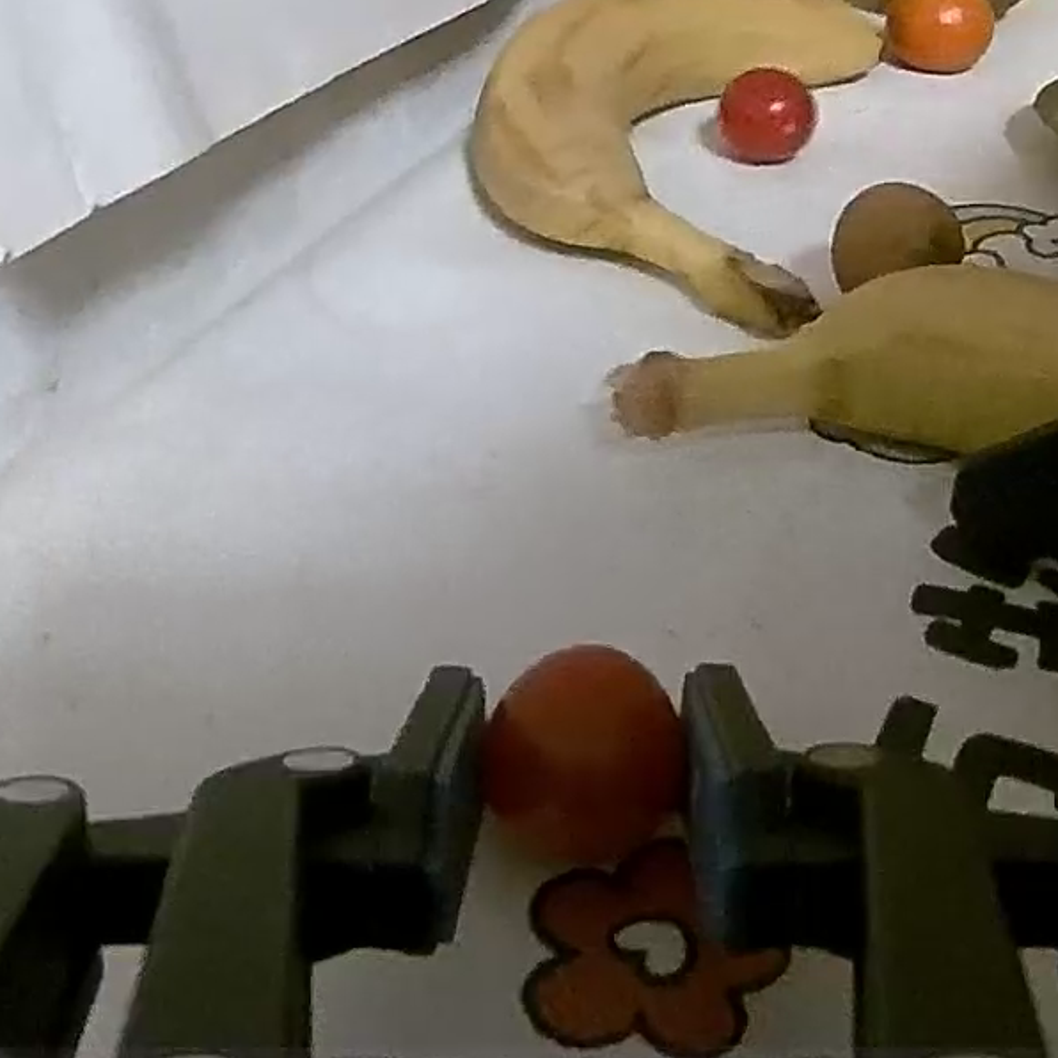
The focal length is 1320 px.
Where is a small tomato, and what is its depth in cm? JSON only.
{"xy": [581, 748], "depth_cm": 13.9}
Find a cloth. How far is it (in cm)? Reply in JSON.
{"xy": [252, 508], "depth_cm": 21.4}
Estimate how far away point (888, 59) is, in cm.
39.3
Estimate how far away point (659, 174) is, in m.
0.325
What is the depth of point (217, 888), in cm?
8.2
